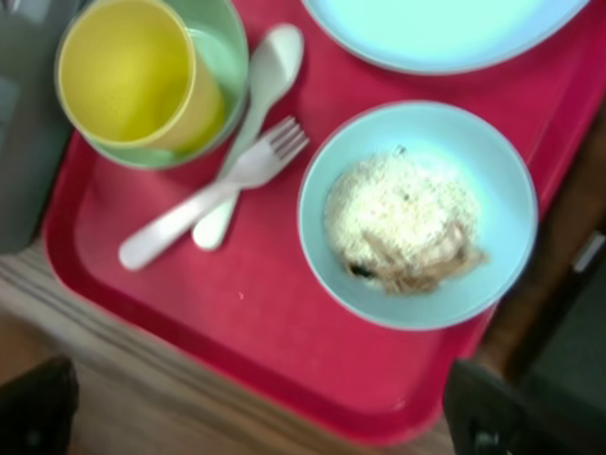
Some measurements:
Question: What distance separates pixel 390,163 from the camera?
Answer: The depth of pixel 390,163 is 25.2 cm.

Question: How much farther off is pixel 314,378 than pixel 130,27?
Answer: With pixel 130,27 set to zero depth, pixel 314,378 sits at 7.0 cm.

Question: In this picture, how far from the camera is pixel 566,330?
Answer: The distance between the lens and pixel 566,330 is 25.9 cm.

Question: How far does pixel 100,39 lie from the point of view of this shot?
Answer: The z-distance from the camera to pixel 100,39 is 20.7 cm.

